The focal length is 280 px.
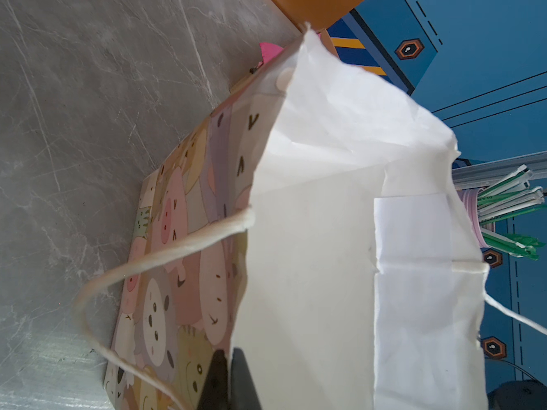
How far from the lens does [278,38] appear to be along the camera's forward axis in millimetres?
493

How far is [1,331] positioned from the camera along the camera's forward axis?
204 mm

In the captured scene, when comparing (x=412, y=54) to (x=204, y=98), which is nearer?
(x=204, y=98)

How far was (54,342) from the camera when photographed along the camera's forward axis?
230mm

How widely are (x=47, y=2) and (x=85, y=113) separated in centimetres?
11.1

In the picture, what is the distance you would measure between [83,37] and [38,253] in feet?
0.72

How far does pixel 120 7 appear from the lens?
12.01 inches

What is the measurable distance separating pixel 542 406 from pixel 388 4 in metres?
0.53

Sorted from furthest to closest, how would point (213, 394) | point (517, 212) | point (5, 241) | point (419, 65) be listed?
point (419, 65) > point (517, 212) > point (5, 241) > point (213, 394)

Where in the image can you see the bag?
(313, 264)

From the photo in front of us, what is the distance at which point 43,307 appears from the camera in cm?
22.7

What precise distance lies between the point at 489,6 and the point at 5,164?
69.1 centimetres

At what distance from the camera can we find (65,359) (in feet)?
0.77

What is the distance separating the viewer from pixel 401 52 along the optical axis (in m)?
0.59

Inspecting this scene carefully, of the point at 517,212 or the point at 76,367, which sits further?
the point at 517,212

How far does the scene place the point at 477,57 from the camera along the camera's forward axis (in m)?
0.58

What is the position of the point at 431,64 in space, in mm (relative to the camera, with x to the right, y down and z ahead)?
(302, -258, 603)

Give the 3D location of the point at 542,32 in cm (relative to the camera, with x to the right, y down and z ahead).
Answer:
(42.5, -26.0, 52.7)
